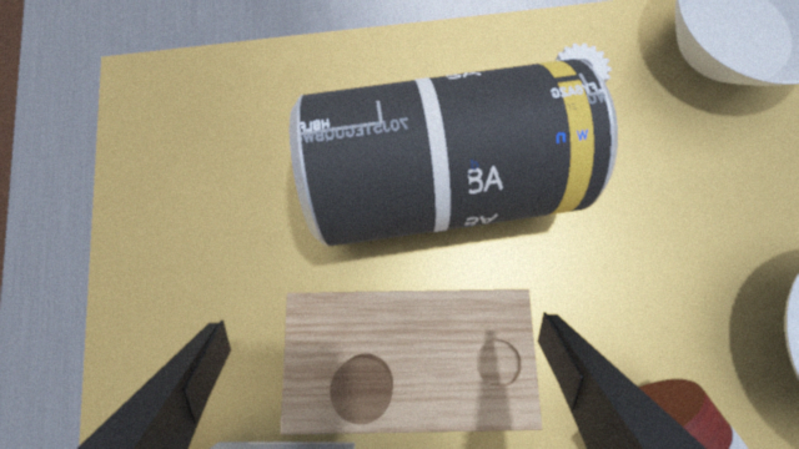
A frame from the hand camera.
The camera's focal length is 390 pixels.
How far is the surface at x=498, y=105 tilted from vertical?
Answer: Approximately 84°.
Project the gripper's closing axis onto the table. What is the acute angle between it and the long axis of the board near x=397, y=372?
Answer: Approximately 0°.
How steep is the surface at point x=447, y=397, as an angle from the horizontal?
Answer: Approximately 0°.
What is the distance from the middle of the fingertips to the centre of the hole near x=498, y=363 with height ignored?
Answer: Approximately 5.2 centimetres.
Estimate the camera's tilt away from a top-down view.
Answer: Approximately 13°.
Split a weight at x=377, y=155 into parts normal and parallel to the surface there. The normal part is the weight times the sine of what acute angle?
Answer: Approximately 74°.
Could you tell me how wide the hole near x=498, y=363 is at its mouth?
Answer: Approximately 2.1 centimetres.
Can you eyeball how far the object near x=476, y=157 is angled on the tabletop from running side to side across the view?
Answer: Approximately 8°.
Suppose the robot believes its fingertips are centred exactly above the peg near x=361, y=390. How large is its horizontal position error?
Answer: Approximately 2.7 centimetres.
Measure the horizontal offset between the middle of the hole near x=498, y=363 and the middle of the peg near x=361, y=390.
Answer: Approximately 6.1 centimetres.
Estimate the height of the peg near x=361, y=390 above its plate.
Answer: Approximately 1.7 centimetres.
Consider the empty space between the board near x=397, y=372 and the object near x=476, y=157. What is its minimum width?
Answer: Approximately 2.4 centimetres.
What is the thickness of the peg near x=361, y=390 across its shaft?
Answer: Approximately 2.5 centimetres.
